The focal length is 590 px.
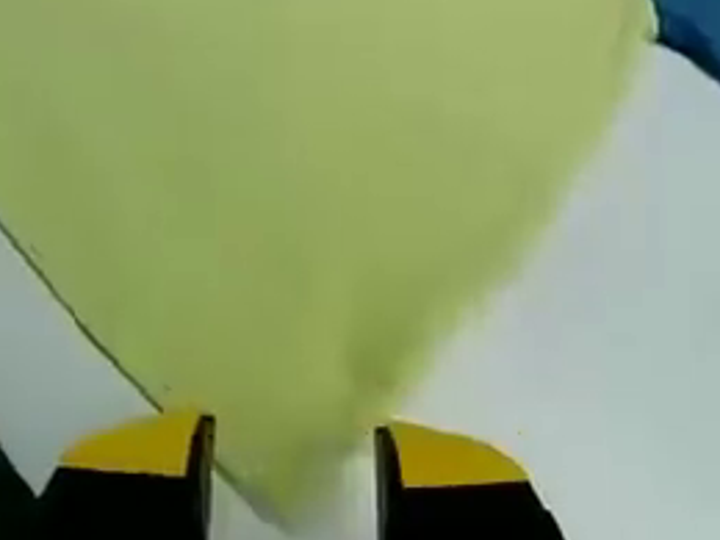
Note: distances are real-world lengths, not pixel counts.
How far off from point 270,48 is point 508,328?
0.13 meters

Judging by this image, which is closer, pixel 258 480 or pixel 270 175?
pixel 258 480

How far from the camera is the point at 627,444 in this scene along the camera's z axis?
6.24 inches

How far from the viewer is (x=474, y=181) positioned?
0.19 meters

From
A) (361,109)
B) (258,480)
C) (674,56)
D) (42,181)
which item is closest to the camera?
(258,480)

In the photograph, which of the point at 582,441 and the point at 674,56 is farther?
the point at 674,56

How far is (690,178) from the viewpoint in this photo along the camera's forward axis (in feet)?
0.67

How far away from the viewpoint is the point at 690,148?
211mm

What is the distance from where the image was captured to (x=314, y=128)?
7.32 inches

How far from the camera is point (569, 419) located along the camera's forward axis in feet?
0.52

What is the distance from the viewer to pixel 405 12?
0.705 feet

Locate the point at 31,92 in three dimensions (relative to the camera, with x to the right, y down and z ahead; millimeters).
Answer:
(-115, -59, 177)

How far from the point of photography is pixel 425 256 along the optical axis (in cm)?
17.3

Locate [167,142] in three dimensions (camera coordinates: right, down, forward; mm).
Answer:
(-61, -40, 176)

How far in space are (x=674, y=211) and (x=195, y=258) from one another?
16.8 centimetres

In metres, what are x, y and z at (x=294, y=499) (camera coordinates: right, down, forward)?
(-0.015, 0.059, 0.140)

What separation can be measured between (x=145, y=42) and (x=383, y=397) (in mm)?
148

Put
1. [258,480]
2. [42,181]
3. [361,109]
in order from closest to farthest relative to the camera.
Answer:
[258,480] < [42,181] < [361,109]

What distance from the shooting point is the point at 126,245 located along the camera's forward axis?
16.0cm

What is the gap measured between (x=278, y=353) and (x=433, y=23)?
142 mm

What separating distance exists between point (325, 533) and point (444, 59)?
6.46 inches

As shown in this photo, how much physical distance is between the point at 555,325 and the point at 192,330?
0.10m

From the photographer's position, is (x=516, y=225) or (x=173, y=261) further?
(x=516, y=225)
